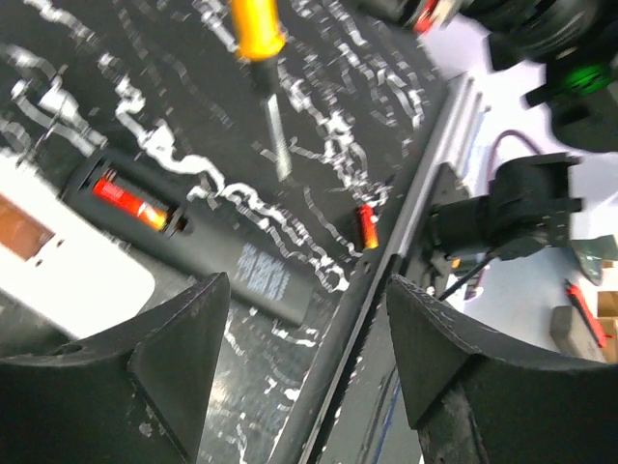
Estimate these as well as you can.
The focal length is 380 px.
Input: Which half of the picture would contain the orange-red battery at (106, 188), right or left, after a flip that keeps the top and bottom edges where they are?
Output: Right
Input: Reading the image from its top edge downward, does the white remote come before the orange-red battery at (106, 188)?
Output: No
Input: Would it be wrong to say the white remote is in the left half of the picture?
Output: No
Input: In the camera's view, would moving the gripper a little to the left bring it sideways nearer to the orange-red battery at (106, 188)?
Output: Yes
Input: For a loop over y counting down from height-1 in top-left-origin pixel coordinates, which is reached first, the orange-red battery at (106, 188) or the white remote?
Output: The white remote
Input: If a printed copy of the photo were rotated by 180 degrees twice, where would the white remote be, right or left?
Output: Left
